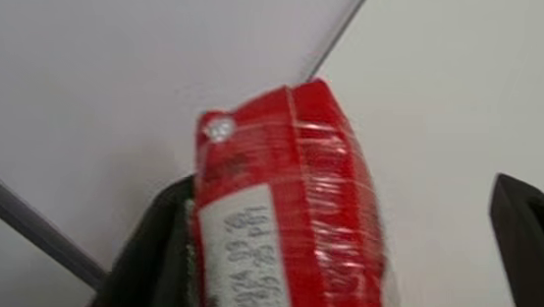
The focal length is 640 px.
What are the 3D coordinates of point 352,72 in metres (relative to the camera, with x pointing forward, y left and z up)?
(0.240, -0.030, 0.030)

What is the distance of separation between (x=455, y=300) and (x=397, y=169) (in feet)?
0.164

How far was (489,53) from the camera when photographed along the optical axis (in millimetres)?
228

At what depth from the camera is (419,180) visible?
0.680 ft

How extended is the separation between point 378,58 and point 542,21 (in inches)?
2.38

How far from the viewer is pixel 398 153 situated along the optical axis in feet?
0.705

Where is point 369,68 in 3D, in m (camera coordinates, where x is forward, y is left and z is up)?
(0.239, -0.037, 0.031)

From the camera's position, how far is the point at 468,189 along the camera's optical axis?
20.1 centimetres

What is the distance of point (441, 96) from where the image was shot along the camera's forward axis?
0.223m

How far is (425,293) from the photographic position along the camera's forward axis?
0.185 meters

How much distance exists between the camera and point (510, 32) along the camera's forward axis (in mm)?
231

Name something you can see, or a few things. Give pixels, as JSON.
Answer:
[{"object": "milk", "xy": [292, 266]}]

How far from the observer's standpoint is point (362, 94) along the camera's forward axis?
23.3cm
